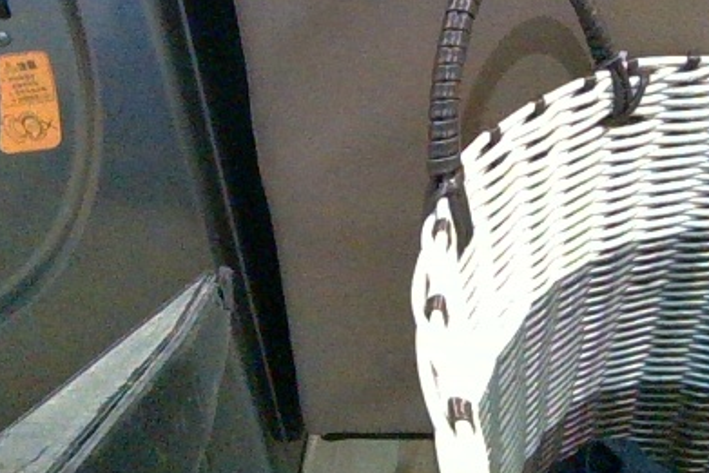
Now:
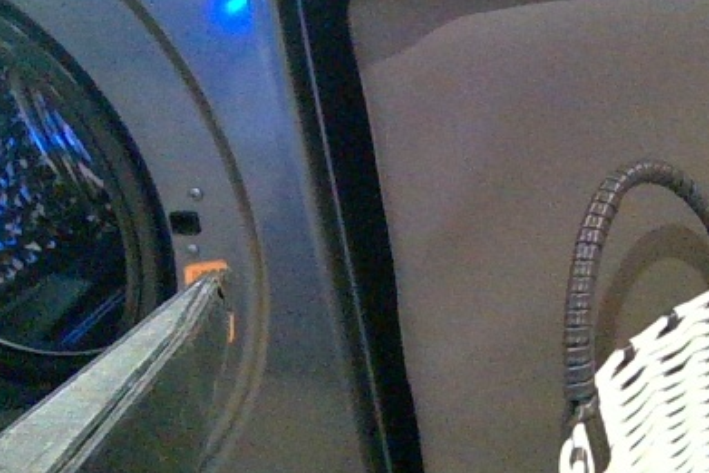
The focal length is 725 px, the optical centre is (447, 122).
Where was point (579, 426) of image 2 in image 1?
[442, 201]
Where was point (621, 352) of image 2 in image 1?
[487, 133]
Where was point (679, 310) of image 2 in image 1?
[546, 97]
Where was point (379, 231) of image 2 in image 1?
[223, 28]
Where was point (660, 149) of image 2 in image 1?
out of view
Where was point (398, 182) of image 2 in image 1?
out of view
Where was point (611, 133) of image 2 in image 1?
out of view
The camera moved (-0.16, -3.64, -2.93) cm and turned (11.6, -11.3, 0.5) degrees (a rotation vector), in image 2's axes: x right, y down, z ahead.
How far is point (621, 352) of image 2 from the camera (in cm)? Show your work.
Same point in image 1: (487, 133)
Lens distortion: small
Corrected for the turn = (487, 133) rotated by (-11.6, 11.3, -0.5) degrees = (638, 285)
Parallax in y = 285 − 352 = -67 px
Pixels from centre = 285 − 122 = 163 px
Depth = (focal length × move down − pixels from centre × move ahead) ÷ parallax = (725 × (-3.64) − 163 × (-2.93)) ÷ (-67) = (-2639 − (-477.59)) ÷ (-67) = -2161.41 ÷ (-67) = 32.3 cm
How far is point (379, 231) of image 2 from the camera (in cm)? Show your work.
Same point in image 1: (223, 28)
Lens distortion: small
Corrected for the turn = (223, 28) rotated by (-11.6, 11.3, -0.5) degrees = (374, 178)
Parallax in y = 178 − 231 = -53 px
Pixels from centre = 178 − 122 = 56 px
Depth = (focal length × move down − pixels from centre × move ahead) ÷ parallax = (725 × (-3.64) − 56 × (-2.93)) ÷ (-53) = (-2639 − (-164.08)) ÷ (-53) = -2474.92 ÷ (-53) = 46.7 cm
